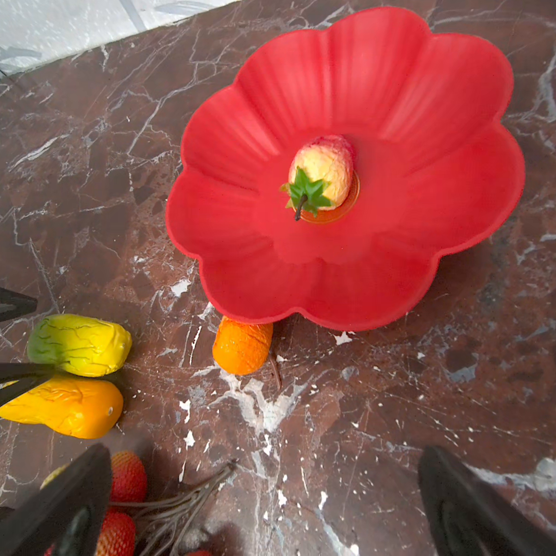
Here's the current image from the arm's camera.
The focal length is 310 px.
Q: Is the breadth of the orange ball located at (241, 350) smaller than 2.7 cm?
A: No.
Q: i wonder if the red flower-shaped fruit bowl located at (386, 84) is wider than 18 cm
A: Yes.
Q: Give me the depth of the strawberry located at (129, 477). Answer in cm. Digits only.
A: 23.1
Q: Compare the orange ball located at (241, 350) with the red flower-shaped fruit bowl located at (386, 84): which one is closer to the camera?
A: orange ball
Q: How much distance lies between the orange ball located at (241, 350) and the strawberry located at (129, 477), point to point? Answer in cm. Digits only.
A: 12.5
